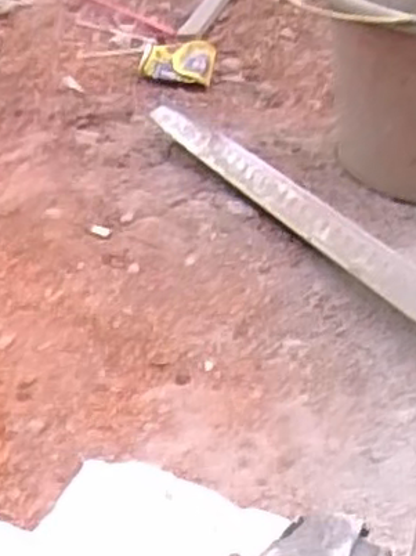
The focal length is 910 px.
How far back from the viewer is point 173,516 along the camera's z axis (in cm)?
49.5

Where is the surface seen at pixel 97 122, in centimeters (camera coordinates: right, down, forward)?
(-12.5, -17.6, 104.5)

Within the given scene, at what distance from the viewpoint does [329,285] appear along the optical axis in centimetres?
77.5

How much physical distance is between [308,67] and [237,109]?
0.403 ft

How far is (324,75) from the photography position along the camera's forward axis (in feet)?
3.827

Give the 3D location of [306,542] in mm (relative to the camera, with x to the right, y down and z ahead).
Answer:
(43, 116, 393)

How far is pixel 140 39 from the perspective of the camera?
1270 millimetres

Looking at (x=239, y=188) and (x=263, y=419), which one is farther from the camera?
(x=239, y=188)

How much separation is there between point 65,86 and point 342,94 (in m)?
0.427

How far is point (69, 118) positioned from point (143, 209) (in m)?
0.242

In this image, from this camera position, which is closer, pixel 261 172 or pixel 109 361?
pixel 109 361

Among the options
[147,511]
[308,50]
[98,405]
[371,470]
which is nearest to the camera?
[147,511]

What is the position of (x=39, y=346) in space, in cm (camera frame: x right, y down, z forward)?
(-13.4, 5.5, 73.5)

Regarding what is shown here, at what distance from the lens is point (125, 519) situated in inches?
19.29

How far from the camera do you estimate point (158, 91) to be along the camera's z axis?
3.727 ft

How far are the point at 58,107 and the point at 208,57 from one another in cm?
20.9

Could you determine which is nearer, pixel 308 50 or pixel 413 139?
pixel 413 139

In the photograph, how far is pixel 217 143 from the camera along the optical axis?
2.951 feet

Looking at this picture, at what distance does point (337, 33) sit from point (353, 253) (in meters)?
0.200

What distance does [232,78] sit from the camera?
1.186 meters

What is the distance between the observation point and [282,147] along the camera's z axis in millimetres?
973

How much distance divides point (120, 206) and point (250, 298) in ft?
0.648

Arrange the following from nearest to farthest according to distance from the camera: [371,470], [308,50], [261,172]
1. [371,470]
2. [261,172]
3. [308,50]
